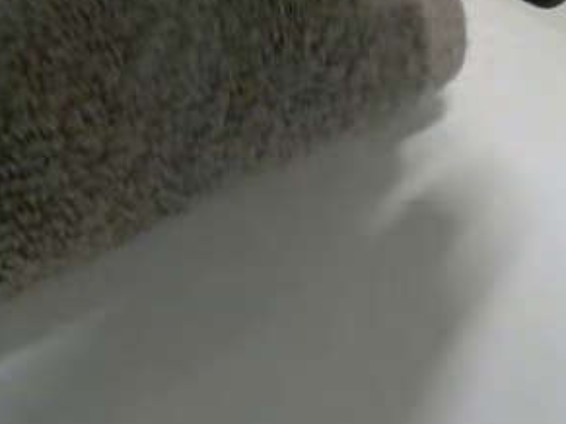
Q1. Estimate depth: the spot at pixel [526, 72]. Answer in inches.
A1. I'd say 16 in.

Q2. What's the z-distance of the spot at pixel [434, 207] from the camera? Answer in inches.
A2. Close to 12 in.

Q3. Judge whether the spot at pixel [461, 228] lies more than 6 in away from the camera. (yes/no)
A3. Yes

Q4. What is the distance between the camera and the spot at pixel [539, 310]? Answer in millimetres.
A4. About 276 mm.

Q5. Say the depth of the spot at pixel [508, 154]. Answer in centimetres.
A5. Roughly 34 cm from the viewpoint.

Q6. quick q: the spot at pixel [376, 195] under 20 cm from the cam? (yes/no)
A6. No

